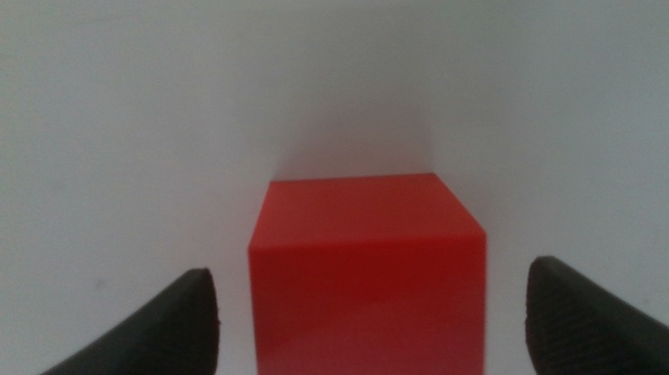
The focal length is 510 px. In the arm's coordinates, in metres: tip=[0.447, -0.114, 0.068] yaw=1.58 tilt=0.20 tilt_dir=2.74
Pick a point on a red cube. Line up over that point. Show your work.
Red cube: at (369, 272)
Going straight down, the gripper lands at: (381, 297)
Offset right in the picture ≈ -0.004 m
Offset up in the picture ≈ 0.011 m
Picture right, in the arm's axes = (cos(yaw), sin(yaw)) = (cos(1.58), sin(1.58)) = (-0.009, 1.000)
Picture up, in the arm's axes = (-sin(yaw), cos(yaw)) = (-1.000, -0.009)
Move = offset right × picture right + offset up × picture up = -0.004 × (-0.009, 1.000) + 0.011 × (-1.000, -0.009) = (-0.011, -0.004) m
Target = tip + move = (0.447, -0.114) + (-0.011, -0.004) = (0.436, -0.118) m
Distance to move = √((-0.011)² + (-0.004)²) = 0.012 m
Already lined up (within 0.02 m)? 0.012 < 0.02, so yes
